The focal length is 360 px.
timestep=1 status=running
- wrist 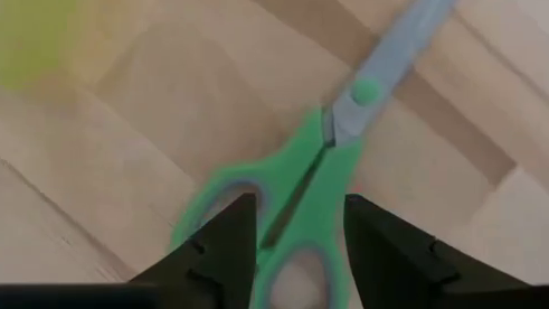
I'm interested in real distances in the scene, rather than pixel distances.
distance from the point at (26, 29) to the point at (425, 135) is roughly 16.7 cm
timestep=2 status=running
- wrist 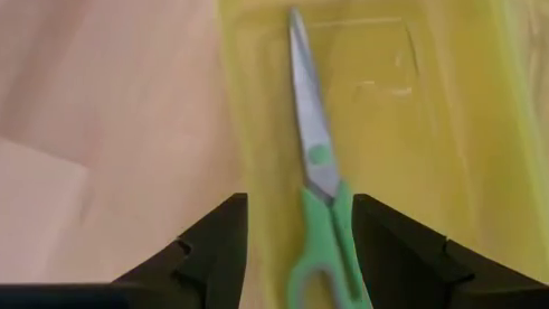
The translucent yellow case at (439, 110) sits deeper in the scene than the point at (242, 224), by 11.6 cm.
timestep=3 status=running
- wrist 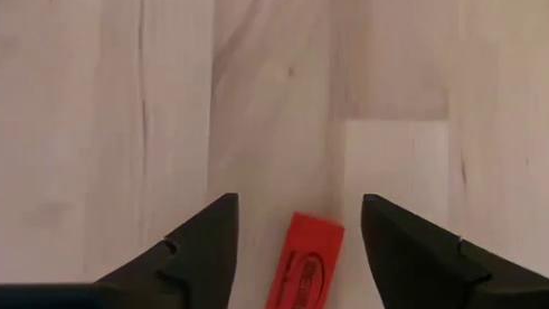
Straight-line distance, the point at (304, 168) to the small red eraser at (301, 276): 3.9 cm.
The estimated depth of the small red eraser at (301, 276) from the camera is 12.9 cm.
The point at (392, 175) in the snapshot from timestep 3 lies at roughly 13.6 cm from the camera.
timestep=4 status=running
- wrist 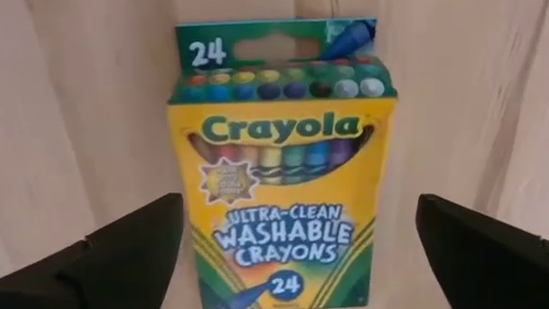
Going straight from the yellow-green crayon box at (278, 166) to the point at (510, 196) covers 11.4 cm.
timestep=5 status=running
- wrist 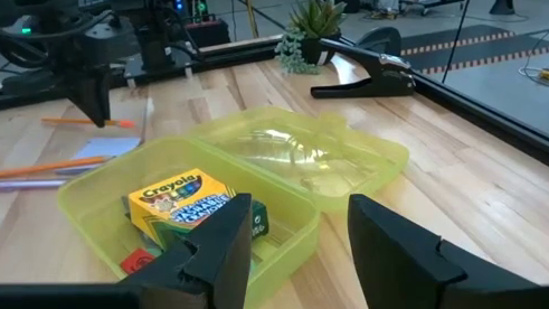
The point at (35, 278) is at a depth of 28.9 cm.
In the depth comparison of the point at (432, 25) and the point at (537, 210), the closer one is the point at (537, 210).
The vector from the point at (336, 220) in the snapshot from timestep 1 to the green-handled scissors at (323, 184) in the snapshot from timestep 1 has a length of 1.5 cm.
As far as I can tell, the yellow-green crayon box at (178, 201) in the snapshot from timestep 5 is 30.3 cm from the camera.
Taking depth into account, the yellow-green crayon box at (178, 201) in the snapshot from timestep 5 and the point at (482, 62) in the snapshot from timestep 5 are 292.4 cm apart.
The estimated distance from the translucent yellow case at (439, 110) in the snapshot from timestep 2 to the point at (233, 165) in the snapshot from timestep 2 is 12.1 cm.
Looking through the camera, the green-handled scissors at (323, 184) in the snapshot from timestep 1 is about 14.2 cm away.
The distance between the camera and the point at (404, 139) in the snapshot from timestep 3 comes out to 13.7 cm.
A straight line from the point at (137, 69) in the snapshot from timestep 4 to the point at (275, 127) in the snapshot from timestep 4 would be 5.8 cm long.
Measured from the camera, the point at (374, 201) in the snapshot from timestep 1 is 14.3 cm away.
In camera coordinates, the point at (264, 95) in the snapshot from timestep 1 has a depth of 14.3 cm.
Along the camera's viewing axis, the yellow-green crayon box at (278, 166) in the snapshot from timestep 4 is 10.7 cm out.
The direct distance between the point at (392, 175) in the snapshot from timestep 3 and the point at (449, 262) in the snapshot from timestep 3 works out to 7.2 cm.
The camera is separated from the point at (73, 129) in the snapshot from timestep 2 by 16.7 cm.
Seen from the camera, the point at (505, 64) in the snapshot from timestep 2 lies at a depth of 17.9 cm.
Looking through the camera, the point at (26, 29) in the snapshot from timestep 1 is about 14.5 cm away.
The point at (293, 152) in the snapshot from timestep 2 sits 18.8 cm from the camera.
